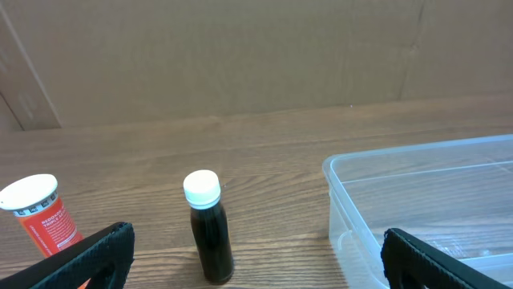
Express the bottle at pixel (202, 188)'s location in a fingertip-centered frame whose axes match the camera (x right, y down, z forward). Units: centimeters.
(-4.3, 0.1, 11.4)
